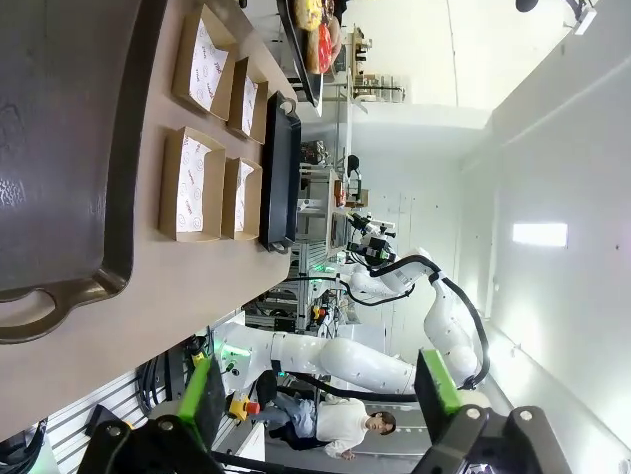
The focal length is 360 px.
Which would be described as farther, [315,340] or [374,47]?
[374,47]

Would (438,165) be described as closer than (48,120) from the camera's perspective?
No

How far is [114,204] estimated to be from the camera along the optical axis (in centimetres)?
32.3

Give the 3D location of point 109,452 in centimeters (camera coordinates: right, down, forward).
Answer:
(-5.6, 5.8, 7.4)

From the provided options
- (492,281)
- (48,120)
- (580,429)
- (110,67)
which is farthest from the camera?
(492,281)

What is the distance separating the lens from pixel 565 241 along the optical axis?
2.38 metres

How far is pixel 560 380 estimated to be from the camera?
212.7 centimetres

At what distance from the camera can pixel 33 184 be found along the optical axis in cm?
22.5

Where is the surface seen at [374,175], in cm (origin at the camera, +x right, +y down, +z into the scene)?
(82.3, -85.9, 497.4)

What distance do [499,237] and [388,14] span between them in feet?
11.23

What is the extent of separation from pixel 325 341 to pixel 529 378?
260.8 cm

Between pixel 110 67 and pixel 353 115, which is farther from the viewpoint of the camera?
pixel 353 115

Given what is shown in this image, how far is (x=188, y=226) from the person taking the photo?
505 mm

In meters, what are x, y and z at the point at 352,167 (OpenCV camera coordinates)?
(0.408, -0.768, 3.946)

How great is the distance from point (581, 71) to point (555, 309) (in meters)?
1.90

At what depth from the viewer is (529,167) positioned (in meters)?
3.08

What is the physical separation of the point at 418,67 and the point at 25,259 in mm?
5205

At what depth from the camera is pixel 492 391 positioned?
328.8cm

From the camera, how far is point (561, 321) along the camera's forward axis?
90.30 inches

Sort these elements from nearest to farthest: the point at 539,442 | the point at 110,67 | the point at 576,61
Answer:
the point at 539,442
the point at 110,67
the point at 576,61

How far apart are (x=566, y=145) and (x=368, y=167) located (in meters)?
2.89

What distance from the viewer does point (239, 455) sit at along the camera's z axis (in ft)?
3.25

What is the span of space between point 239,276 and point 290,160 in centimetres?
47.2
